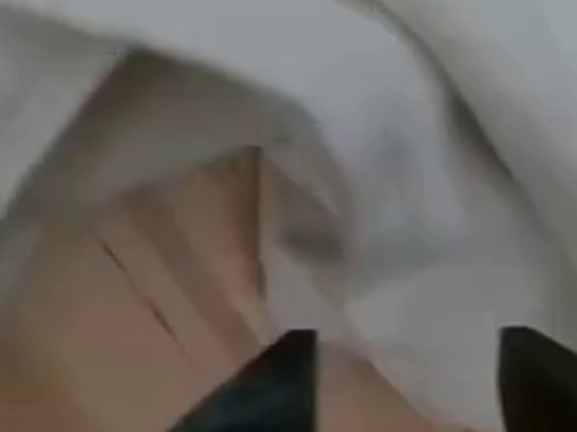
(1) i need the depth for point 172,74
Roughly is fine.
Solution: 18 cm
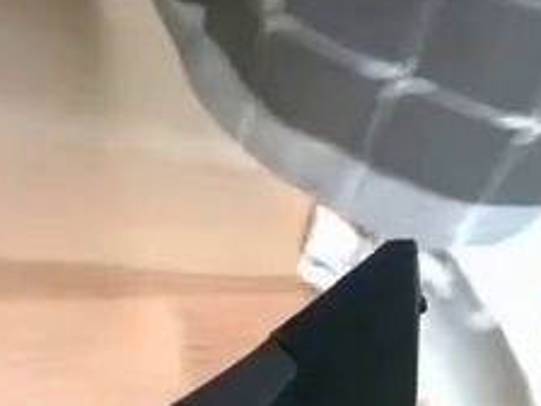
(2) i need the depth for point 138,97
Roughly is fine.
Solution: 27 cm
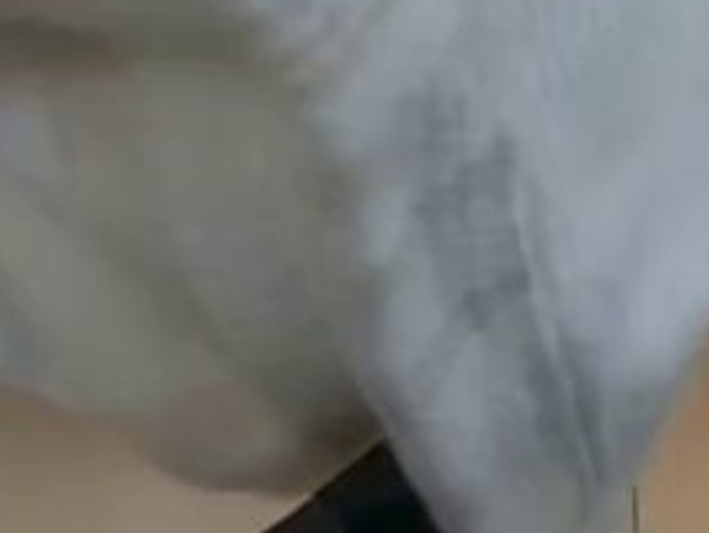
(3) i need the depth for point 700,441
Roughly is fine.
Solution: 18 cm
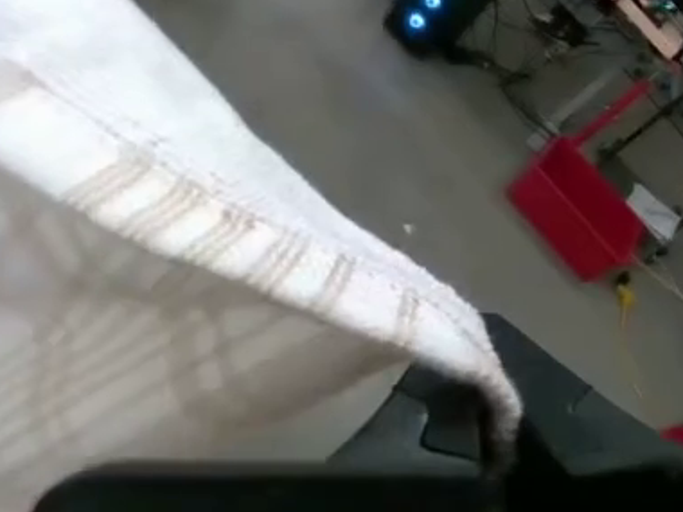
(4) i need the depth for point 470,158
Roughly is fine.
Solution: 247 cm
